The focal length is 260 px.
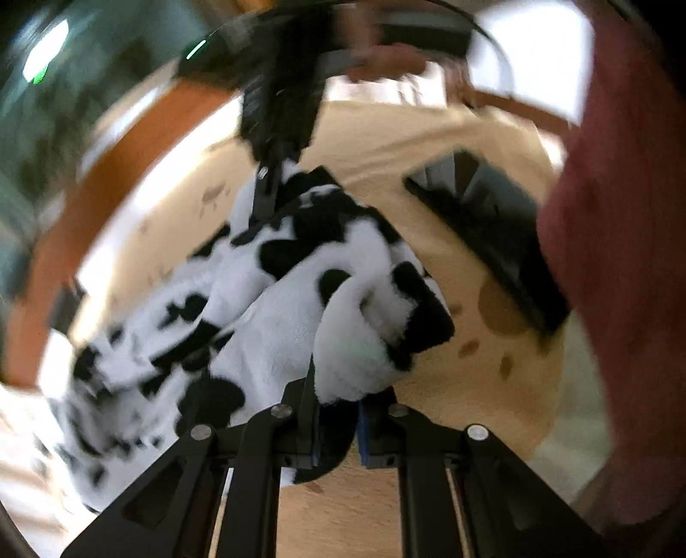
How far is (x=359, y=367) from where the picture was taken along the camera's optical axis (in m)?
0.076

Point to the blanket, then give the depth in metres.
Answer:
[386, 163], 0.228 metres

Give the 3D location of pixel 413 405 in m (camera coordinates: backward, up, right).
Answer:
(-0.137, -0.066, 0.042)

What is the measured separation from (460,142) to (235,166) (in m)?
0.299

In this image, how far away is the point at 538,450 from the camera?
0.096 m

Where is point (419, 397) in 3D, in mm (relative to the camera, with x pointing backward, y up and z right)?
(-138, -61, 46)

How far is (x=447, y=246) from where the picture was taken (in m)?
0.173

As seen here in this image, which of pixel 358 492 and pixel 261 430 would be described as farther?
pixel 358 492

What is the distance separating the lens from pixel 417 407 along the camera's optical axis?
0.136 m

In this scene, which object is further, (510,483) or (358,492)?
(358,492)

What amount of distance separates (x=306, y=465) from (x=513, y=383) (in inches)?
4.87

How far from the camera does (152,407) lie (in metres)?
0.175

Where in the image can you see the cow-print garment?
(275, 275)

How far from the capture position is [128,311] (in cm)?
27.0

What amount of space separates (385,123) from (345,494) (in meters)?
0.349

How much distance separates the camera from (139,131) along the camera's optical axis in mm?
322

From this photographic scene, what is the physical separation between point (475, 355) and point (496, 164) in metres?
0.171

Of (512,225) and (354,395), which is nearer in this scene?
(354,395)

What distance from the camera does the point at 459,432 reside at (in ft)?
0.227
